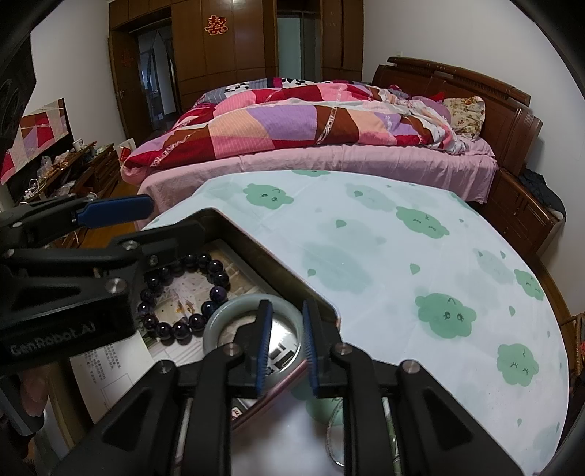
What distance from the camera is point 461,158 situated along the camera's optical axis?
2.743 feet

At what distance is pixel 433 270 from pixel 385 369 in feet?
0.52

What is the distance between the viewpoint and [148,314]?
14.8 centimetres

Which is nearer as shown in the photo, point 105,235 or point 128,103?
point 105,235

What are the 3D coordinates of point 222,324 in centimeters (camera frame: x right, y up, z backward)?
(-4.5, -5.3, -15.0)

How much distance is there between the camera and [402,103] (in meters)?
1.06

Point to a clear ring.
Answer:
(335, 432)

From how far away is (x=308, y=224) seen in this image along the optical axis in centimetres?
23.2

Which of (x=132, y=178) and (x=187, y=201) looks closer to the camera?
(x=187, y=201)

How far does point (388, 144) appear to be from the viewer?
0.81m

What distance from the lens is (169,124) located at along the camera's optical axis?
10.262ft

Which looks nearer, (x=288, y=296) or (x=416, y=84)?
(x=288, y=296)

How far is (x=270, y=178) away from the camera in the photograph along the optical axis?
0.958 ft

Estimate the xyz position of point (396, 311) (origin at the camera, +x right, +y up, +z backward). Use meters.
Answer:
(0.090, -0.050, -0.162)

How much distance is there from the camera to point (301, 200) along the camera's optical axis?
0.26 meters

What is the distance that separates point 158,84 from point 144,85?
0.70 metres

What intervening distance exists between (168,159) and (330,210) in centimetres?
68.2

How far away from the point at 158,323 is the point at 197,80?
3.19m
